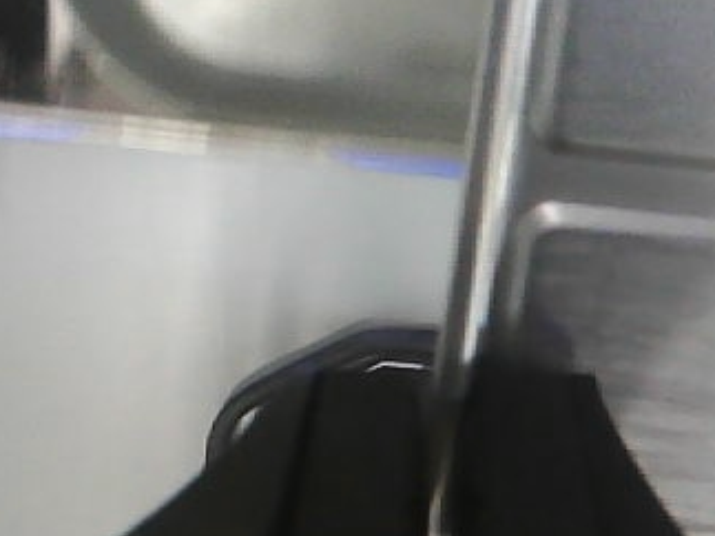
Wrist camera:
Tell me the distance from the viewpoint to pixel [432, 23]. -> roughly 21.9 cm
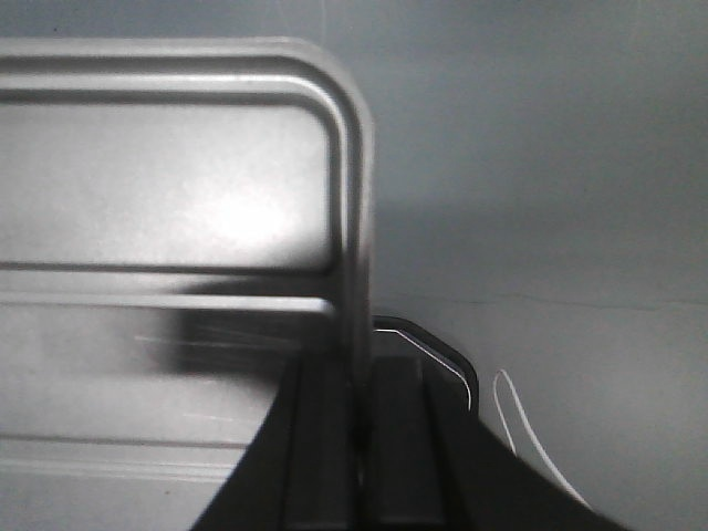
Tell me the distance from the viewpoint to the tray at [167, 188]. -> roughly 12.7 cm
